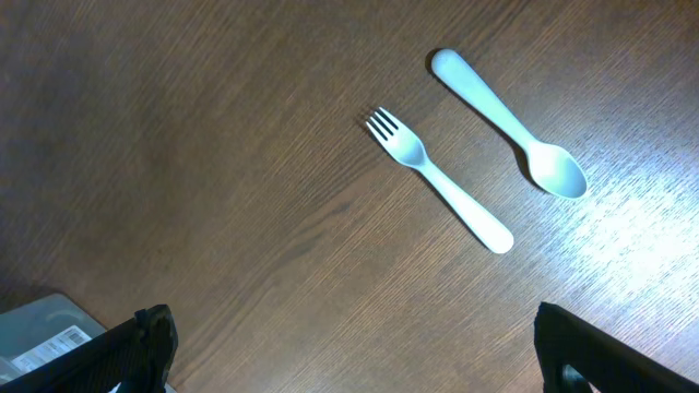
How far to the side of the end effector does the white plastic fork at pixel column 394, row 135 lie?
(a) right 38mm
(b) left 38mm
(a) right 38mm
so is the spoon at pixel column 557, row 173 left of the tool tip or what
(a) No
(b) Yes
(a) No
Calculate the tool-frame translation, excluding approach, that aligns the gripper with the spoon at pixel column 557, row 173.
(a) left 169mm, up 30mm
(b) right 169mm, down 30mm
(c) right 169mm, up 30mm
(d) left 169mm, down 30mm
(b) right 169mm, down 30mm
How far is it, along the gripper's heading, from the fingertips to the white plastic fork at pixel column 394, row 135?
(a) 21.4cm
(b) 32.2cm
(a) 21.4cm
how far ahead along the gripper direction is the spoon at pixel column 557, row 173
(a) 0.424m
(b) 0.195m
(b) 0.195m
